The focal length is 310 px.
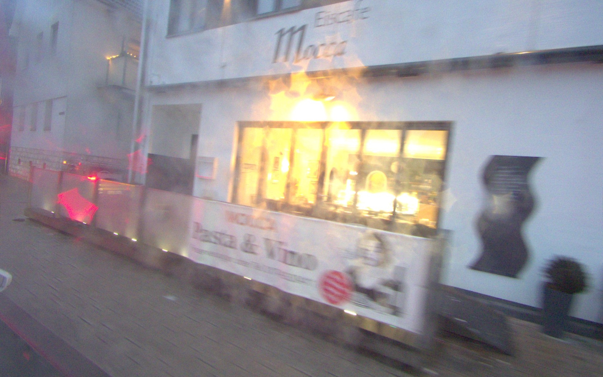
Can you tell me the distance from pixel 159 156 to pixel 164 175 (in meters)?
0.51

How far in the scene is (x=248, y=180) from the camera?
343 inches

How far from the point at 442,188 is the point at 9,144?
2137cm

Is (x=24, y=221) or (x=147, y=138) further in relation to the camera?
(x=147, y=138)

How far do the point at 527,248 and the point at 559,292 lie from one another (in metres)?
0.63

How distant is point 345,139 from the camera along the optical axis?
10233 millimetres

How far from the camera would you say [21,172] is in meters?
14.7

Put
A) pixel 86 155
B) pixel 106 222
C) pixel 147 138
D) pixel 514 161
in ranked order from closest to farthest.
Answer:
pixel 514 161, pixel 106 222, pixel 147 138, pixel 86 155

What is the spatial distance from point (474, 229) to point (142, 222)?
4896 millimetres

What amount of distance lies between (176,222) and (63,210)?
3.37 m

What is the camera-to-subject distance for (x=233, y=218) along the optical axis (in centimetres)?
374

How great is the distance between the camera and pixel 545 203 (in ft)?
13.3

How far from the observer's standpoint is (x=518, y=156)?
4.22 m

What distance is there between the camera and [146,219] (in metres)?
4.84

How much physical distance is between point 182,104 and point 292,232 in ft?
19.1

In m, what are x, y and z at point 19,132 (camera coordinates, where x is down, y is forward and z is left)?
(-2.98, 14.98, 13.71)

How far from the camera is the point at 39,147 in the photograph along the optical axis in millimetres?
12981

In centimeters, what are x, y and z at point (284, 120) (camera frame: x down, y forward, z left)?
(-146, 612, 36)

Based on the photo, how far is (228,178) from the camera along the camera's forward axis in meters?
6.82

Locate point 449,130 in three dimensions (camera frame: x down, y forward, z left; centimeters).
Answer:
(-97, 471, -222)

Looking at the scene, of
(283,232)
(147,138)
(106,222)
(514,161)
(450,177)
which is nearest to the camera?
(283,232)

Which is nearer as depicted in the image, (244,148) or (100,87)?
(244,148)

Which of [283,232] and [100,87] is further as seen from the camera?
[100,87]
